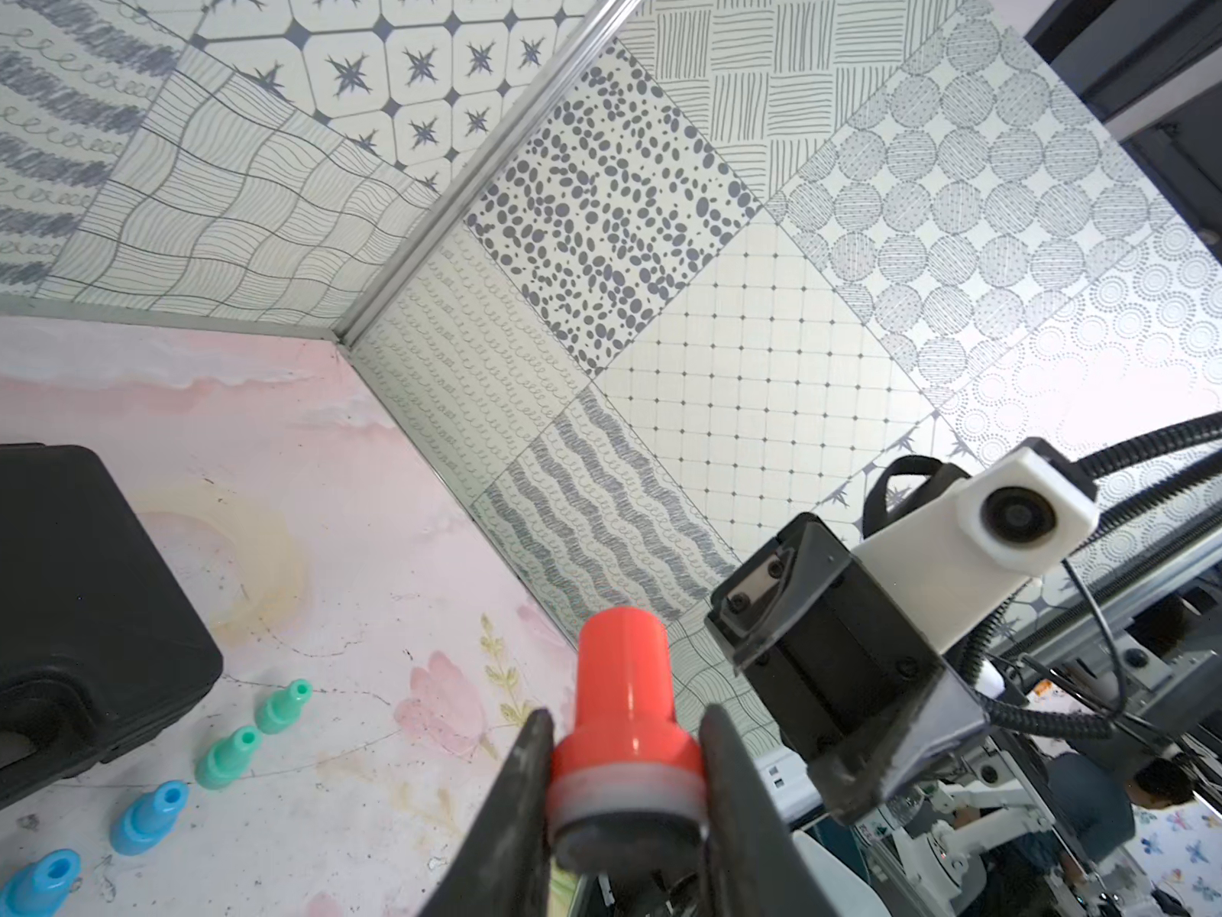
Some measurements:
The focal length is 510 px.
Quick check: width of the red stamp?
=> around 0.8 inches
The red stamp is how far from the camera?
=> around 3.6 inches
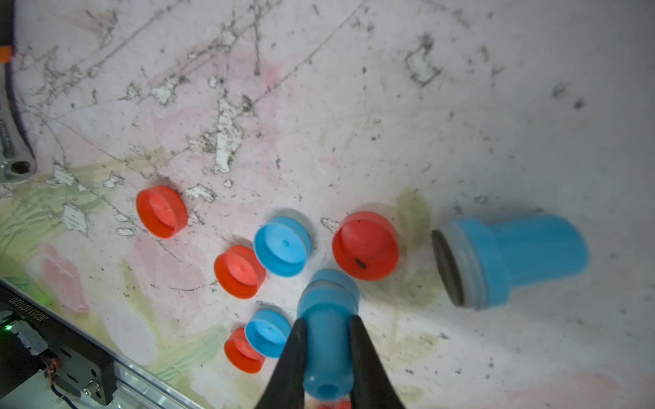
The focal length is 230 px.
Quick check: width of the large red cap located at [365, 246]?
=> around 1.0 inches
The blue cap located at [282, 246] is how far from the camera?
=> around 4.3 inches
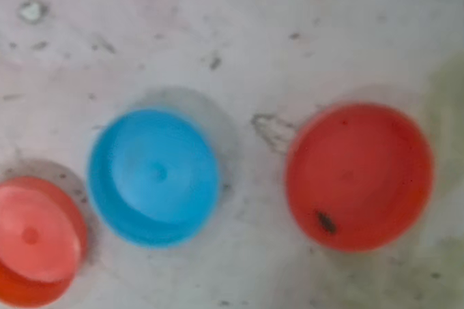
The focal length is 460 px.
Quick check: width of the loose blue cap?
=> around 1.0 inches
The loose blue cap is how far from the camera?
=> around 3.7 inches
